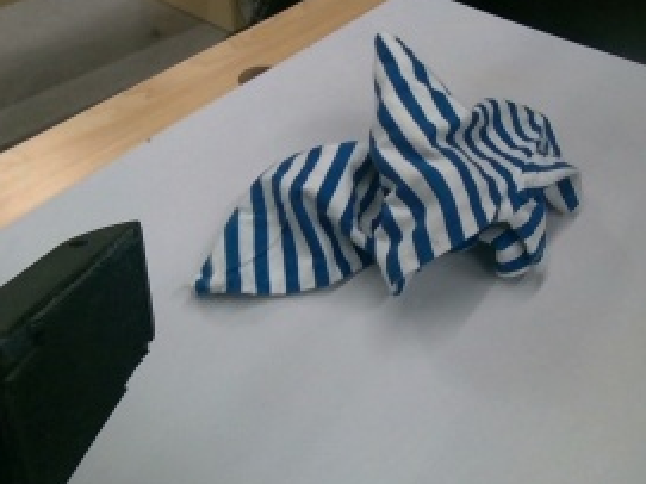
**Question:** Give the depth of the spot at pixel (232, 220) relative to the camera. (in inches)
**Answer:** Around 13.4 in

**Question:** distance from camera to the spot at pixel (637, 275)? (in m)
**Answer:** Around 0.327 m

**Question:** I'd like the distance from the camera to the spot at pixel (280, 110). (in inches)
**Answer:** Around 17.6 in

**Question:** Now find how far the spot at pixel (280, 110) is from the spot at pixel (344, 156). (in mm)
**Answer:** Around 145 mm

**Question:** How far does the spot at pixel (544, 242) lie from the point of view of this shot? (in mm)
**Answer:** Around 317 mm

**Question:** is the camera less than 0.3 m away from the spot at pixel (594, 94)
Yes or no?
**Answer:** No

